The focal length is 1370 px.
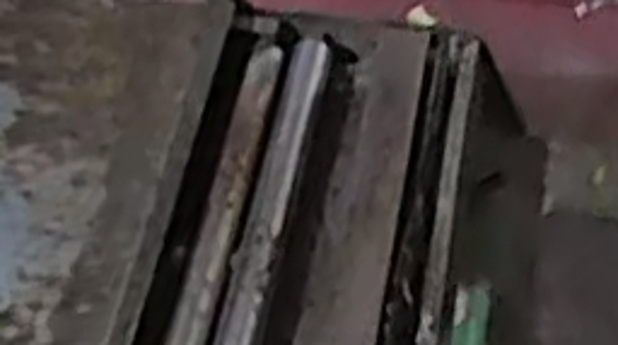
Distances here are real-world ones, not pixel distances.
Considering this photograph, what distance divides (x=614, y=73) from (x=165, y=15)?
29.9 centimetres

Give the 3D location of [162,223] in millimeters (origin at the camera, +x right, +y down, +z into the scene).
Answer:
(-49, 17, 480)

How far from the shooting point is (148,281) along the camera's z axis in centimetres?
45.8

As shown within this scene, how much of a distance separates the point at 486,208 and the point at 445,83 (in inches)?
2.13

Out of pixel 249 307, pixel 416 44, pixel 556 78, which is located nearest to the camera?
pixel 249 307

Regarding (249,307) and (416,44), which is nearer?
(249,307)

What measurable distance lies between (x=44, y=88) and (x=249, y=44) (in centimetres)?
7.8

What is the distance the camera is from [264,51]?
1.742 feet

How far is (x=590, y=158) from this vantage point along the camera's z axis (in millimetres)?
567

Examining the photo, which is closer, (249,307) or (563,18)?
(249,307)

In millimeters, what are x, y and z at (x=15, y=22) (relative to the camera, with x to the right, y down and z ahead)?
(-113, -59, 551)

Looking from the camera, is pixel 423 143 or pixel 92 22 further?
pixel 92 22

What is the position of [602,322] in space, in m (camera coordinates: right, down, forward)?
(0.109, 0.056, 0.508)

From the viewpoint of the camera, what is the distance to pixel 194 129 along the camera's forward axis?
0.504 meters

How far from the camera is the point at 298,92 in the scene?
0.526 meters

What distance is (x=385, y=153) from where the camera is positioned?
50.0 cm

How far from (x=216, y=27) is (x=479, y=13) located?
0.251 m

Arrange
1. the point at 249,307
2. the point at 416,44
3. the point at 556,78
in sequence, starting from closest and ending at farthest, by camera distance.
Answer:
the point at 249,307, the point at 416,44, the point at 556,78

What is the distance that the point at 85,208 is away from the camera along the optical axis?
19.51 inches

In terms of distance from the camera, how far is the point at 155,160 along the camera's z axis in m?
0.496

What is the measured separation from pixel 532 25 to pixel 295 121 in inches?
10.53

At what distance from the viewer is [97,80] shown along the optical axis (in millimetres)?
530

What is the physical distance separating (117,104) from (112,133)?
0.54 inches
